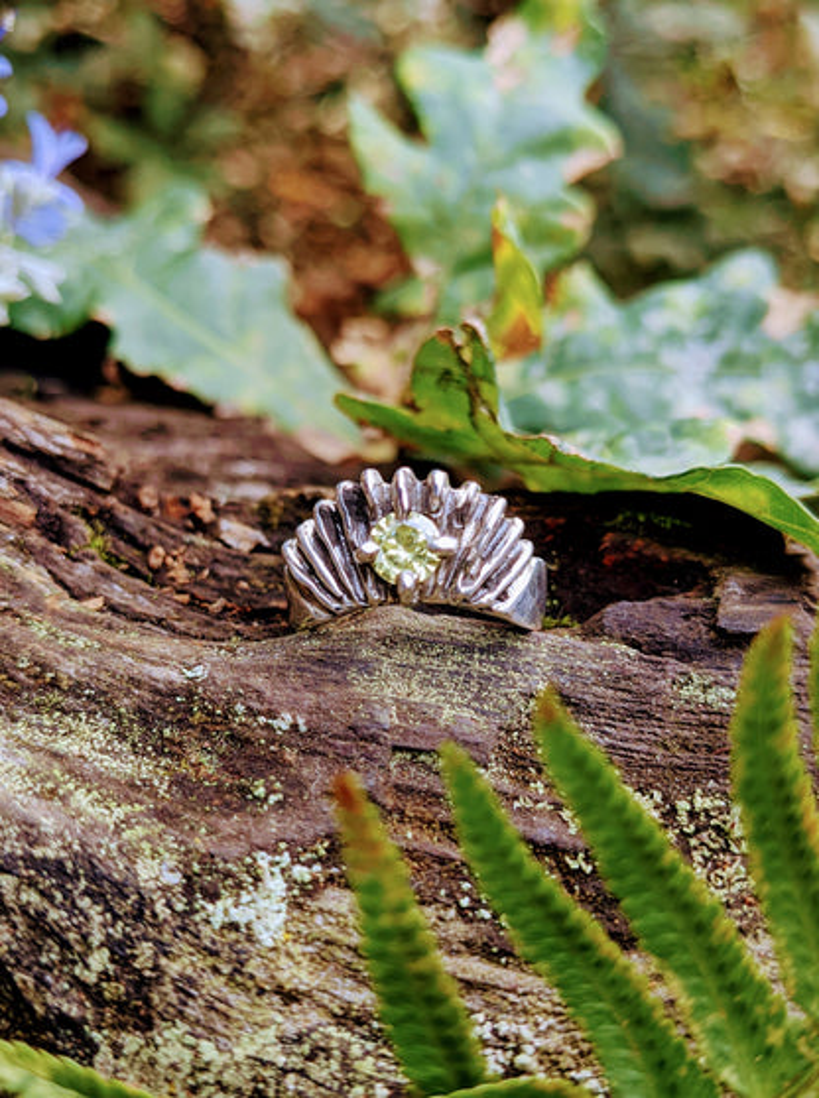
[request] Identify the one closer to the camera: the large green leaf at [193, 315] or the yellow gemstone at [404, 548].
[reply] yellow gemstone
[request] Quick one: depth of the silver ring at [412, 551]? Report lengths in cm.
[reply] 11.5
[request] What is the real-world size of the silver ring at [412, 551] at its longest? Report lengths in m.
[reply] 0.020
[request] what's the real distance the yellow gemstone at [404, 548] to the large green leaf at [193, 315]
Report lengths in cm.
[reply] 5.4
